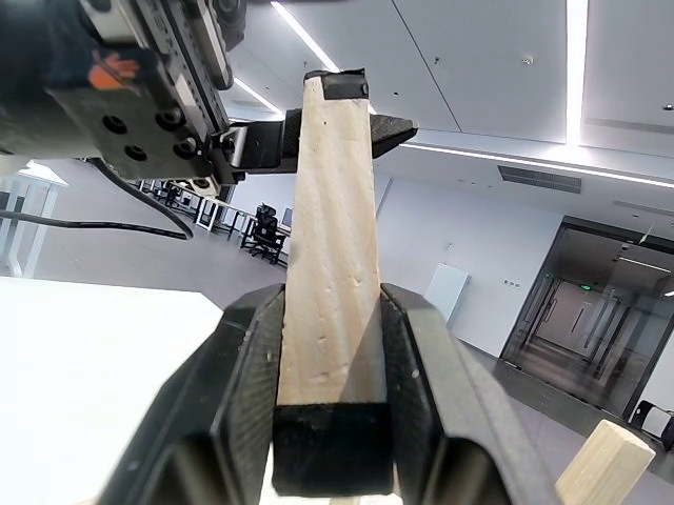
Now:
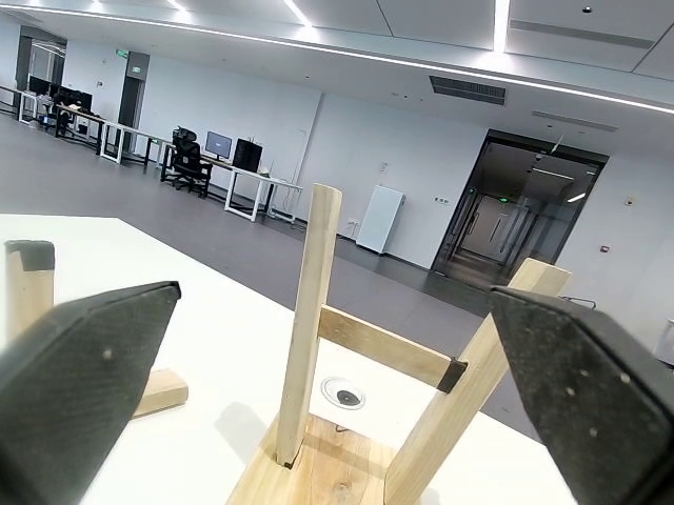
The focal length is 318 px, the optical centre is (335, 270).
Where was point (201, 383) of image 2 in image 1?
hidden
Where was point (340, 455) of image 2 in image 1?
out of view
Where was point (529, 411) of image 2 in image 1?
on the gripper
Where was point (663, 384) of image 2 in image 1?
on the gripper
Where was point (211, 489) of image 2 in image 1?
out of view
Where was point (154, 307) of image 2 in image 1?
on the gripper
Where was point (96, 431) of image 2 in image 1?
on the gripper
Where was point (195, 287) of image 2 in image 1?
hidden
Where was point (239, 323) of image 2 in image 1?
hidden
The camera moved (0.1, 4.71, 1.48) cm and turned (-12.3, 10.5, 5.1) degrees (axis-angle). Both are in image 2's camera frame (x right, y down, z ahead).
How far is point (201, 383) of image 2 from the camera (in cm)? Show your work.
Match in image 1: hidden, so can't triangulate
Estimated depth: about 33.4 cm
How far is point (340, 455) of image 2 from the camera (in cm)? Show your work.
Match in image 1: out of view, so can't triangulate
Estimated depth: about 27.1 cm
